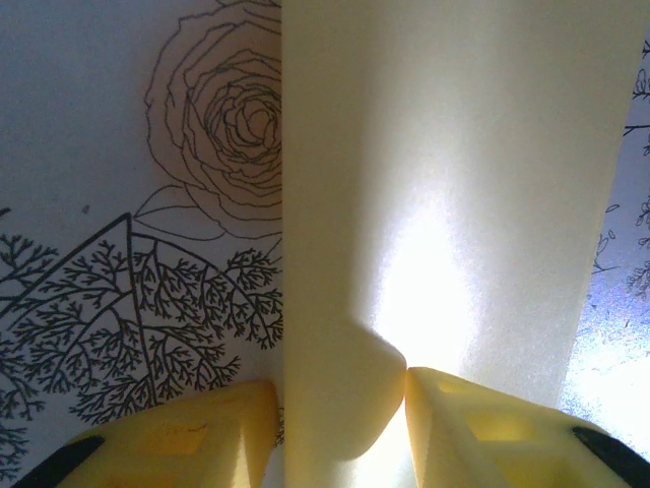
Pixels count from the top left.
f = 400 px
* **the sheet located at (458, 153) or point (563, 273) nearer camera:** sheet located at (458, 153)
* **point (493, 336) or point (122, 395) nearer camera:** point (122, 395)
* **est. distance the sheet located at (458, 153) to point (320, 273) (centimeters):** 4
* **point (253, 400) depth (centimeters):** 8
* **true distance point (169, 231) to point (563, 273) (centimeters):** 10
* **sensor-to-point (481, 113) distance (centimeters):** 8
